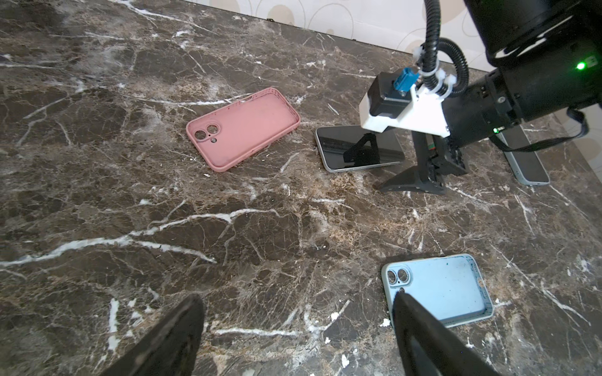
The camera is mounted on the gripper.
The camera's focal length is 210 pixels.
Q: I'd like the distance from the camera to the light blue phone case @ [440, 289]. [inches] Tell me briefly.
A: The distance between the lens and the light blue phone case @ [440, 289] is 10.7in.
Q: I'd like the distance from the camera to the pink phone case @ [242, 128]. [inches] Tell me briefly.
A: The distance between the lens and the pink phone case @ [242, 128] is 11.5in.
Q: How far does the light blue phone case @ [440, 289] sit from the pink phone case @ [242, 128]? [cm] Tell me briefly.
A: The pink phone case @ [242, 128] and the light blue phone case @ [440, 289] are 33.0cm apart.
